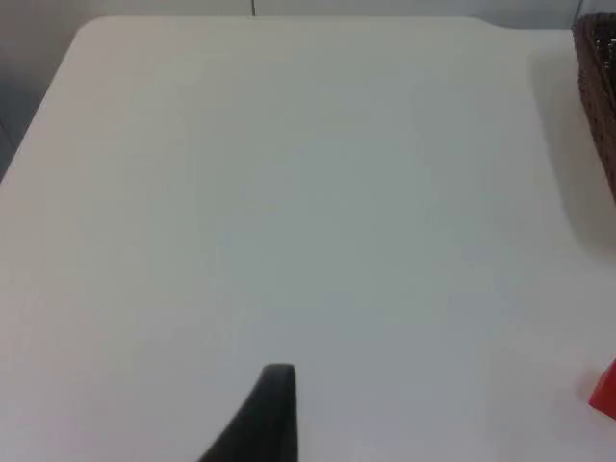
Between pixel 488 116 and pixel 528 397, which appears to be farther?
pixel 488 116

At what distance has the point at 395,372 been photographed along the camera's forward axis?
445 mm

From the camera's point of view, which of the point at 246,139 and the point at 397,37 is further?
the point at 397,37

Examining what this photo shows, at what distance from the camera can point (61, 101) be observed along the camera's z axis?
2.128 ft

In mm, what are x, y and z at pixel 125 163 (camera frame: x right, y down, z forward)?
(-184, -78, 589)

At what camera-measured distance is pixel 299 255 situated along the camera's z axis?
1.691 ft

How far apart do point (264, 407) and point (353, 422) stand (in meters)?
0.31

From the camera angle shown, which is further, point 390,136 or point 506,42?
point 506,42

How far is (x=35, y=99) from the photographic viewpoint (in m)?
0.85

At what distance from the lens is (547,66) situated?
2.251 feet

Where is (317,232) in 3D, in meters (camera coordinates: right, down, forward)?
(0.005, -0.008, 0.532)

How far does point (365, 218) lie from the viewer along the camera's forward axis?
0.54m

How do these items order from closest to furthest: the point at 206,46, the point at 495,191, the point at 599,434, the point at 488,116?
the point at 599,434
the point at 495,191
the point at 488,116
the point at 206,46

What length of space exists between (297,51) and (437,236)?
1.031ft

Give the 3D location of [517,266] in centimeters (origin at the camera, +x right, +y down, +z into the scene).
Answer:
(17.6, 2.1, 50.8)

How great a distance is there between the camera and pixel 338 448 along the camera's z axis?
16.11 inches

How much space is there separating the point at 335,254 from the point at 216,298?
0.11 metres

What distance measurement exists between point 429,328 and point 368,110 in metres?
0.27

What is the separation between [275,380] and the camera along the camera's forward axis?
13.6cm

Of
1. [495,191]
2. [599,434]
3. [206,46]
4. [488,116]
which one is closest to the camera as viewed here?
[599,434]

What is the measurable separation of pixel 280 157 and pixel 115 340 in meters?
0.24

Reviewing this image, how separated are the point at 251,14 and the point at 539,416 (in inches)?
22.94

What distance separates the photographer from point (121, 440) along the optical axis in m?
0.41
